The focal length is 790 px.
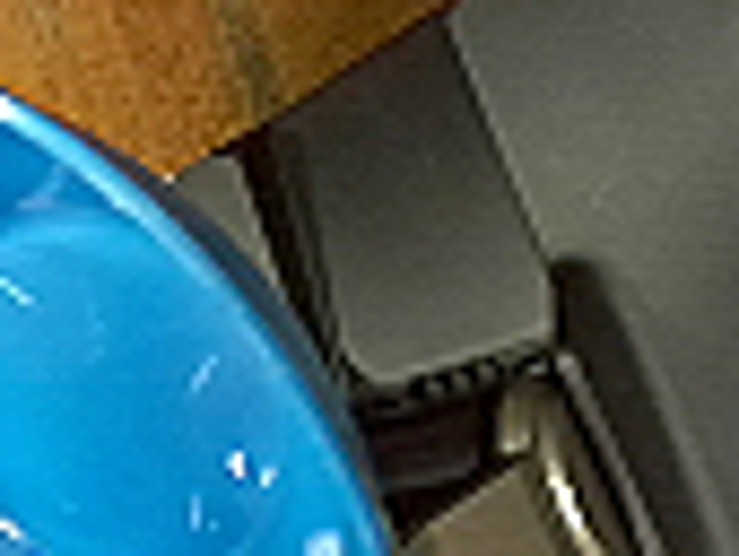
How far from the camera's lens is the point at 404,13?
800 mm

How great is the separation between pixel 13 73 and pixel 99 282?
1.07 m

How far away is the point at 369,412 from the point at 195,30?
0.55 metres

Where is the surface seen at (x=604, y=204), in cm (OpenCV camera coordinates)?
(12.8, -4.1, 47.3)

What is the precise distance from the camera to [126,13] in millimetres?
957

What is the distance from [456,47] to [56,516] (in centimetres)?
40.9

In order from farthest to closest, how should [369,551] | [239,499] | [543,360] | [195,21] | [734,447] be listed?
[195,21] → [543,360] → [734,447] → [239,499] → [369,551]

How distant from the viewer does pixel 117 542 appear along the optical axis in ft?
0.57

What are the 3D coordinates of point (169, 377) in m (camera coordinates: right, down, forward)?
(-0.043, 0.022, 0.164)

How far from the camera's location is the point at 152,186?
4.34 inches

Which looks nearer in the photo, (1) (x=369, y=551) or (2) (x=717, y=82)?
(1) (x=369, y=551)

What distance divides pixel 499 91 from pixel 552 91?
31 millimetres

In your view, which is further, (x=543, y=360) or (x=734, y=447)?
(x=543, y=360)

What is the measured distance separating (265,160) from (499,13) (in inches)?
8.48

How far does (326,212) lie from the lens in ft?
2.02

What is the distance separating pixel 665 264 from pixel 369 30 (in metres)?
0.46

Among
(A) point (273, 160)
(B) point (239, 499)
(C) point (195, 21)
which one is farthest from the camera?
(C) point (195, 21)

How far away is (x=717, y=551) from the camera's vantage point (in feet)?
1.45

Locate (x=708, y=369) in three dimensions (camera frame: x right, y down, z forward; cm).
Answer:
(17.5, 4.9, 45.1)

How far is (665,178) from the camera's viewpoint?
46.0 cm

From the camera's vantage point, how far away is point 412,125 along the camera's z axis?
571mm

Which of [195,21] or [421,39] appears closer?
[421,39]

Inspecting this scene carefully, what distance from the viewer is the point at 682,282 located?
17.98 inches
